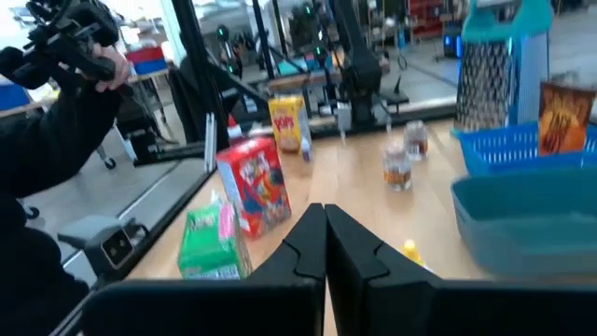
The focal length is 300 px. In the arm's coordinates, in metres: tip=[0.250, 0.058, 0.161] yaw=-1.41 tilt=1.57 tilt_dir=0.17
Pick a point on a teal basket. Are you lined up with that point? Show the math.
Teal basket: at (525, 211)
Spot straight below the gripper: below the picture
Offset right in the picture ≈ 0.216 m
Offset up in the picture ≈ 0.204 m
Picture right, in the arm's axes = (cos(yaw), sin(yaw)) = (cos(-1.41), sin(-1.41)) = (0.160, -0.987)
Picture up, in the arm's axes = (-sin(yaw), cos(yaw)) = (0.987, 0.160)
Move = offset right * picture right + offset up * picture up = 0.216 * (0.160, -0.987) + 0.204 * (0.987, 0.160) = (0.236, -0.181) m
Target = tip + move = (0.250, 0.058) + (0.236, -0.181) = (0.486, -0.123) m
Length of the move = sqrt(0.236^2 + (-0.181)^2) = 0.297 m
Lined up (within 0.02 m)? 0.297 >= 0.02, so no
